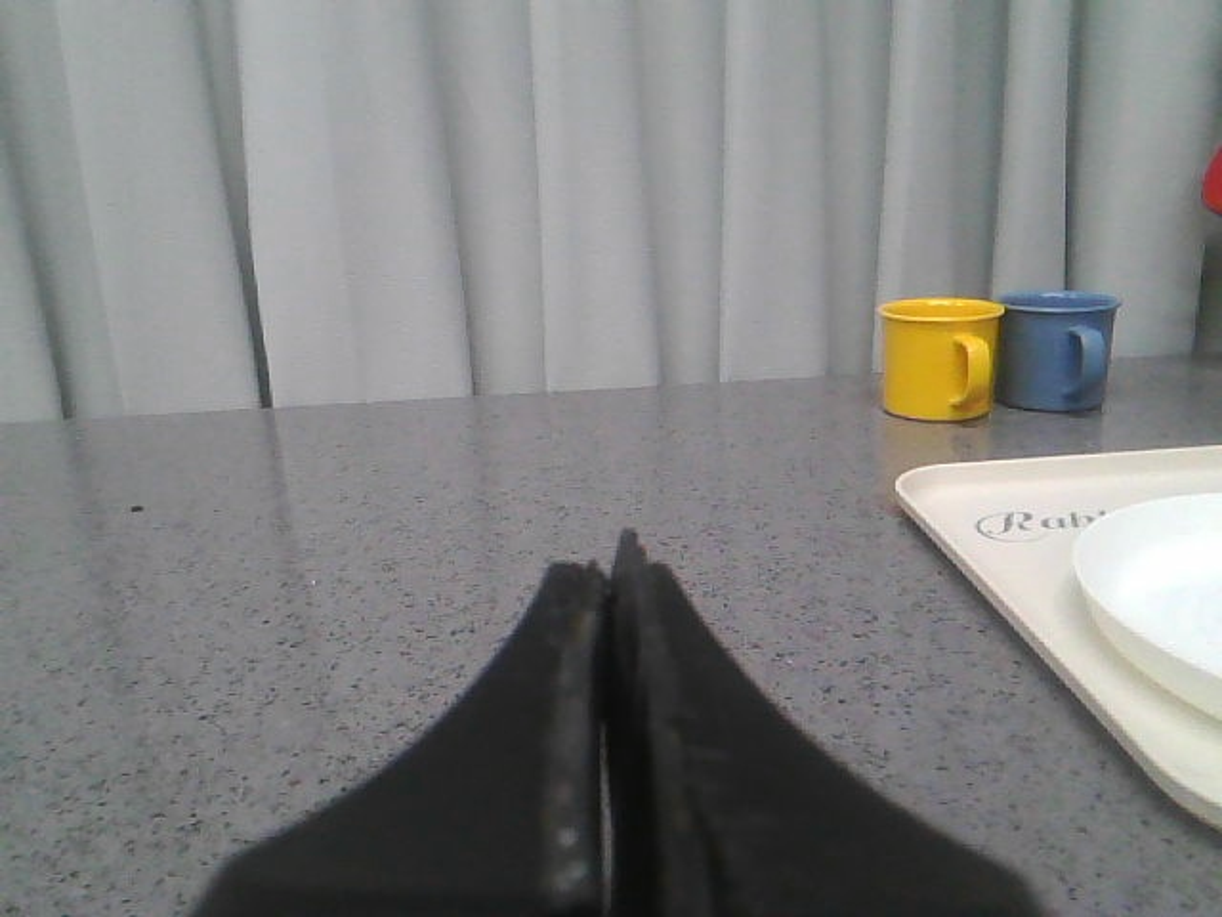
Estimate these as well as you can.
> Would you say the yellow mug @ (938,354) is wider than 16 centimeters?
no
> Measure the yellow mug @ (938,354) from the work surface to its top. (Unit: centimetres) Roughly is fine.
The yellow mug @ (938,354) stands 7 centimeters high.
